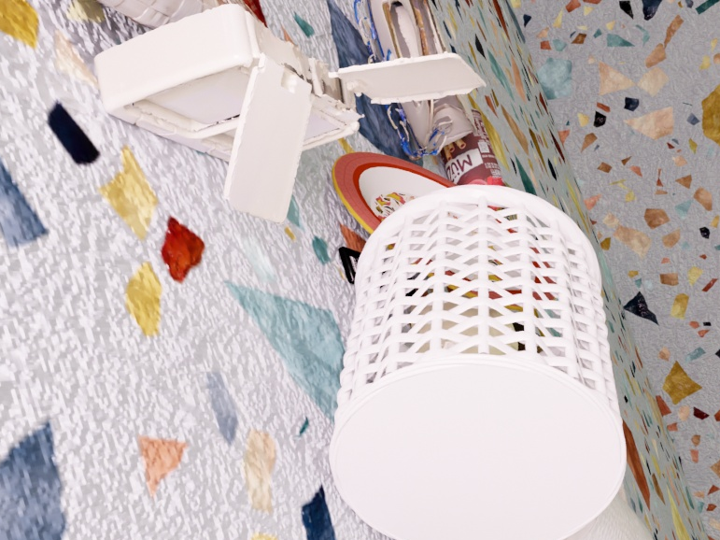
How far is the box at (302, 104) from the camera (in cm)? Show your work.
Opposite edges: (96, 57), (483, 84)
Physical span across the view ≈ 22.0 cm
Span in pixels = √((483 - 96)² + (84 - 57)²) = 388 px
Focal length ≈ 860 px
Depth = focal length × physical span / span in pixels = 860 × 22.0 / 388 = 48.8 cm
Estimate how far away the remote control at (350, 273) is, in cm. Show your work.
Opposite edges: (338, 248), (410, 296)
Physical span across the view ≈ 7.6 cm
Span in pixels = √((410 - 338)² + (296 - 248)²) = 87 px
Depth = focal length × physical span / span in pixels = 860 × 7.6 / 87 = 75.1 cm
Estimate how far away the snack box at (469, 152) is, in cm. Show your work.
Opposite edges: (473, 110), (499, 185)
Physical span across the view ≈ 10.3 cm
Span in pixels = √((499 - 473)² + (185 - 110)²) = 79 px
Depth = focal length × physical span / span in pixels = 860 × 10.3 / 79 = 112.1 cm
